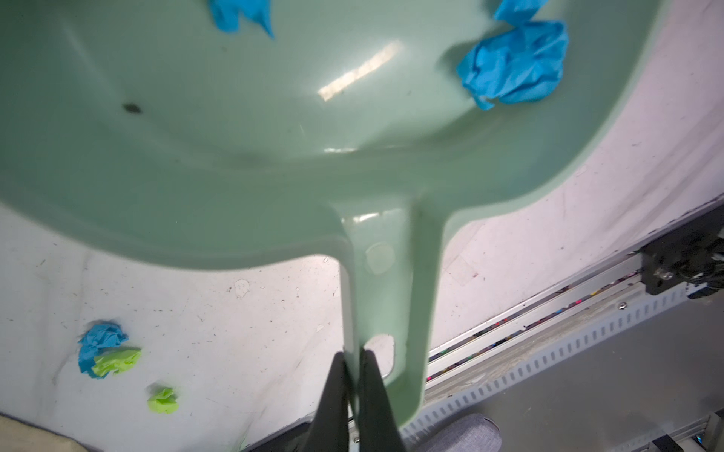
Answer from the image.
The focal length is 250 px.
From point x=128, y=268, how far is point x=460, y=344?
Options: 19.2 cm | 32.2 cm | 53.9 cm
32.2 cm
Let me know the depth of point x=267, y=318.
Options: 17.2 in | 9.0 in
9.0 in
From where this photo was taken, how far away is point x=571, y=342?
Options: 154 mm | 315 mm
315 mm
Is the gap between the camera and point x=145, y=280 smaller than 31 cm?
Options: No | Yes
Yes
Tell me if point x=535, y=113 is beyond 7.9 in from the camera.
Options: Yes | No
No
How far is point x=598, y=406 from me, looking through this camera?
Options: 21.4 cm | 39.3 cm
39.3 cm
